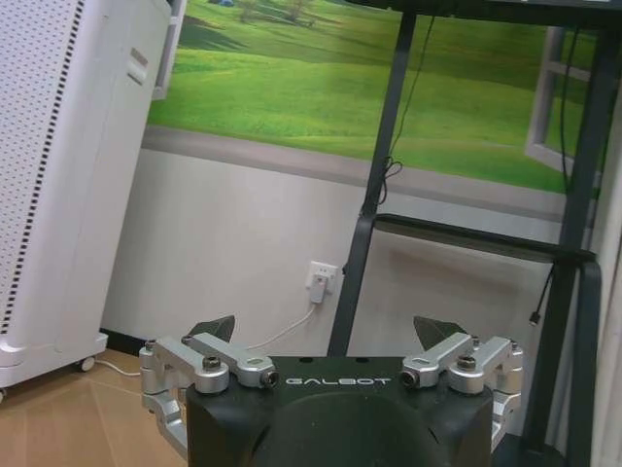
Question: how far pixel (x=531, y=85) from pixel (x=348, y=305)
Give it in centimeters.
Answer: 84.9 cm

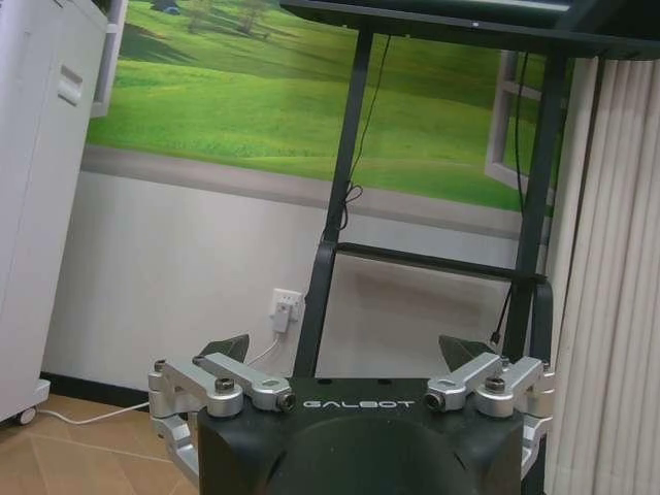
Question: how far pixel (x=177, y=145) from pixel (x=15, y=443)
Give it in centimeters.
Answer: 84.9 cm

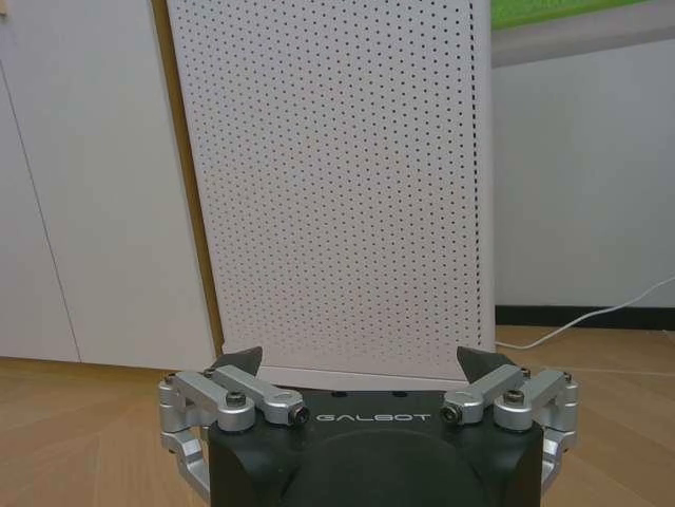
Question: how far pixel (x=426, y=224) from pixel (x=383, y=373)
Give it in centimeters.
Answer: 29.0 cm

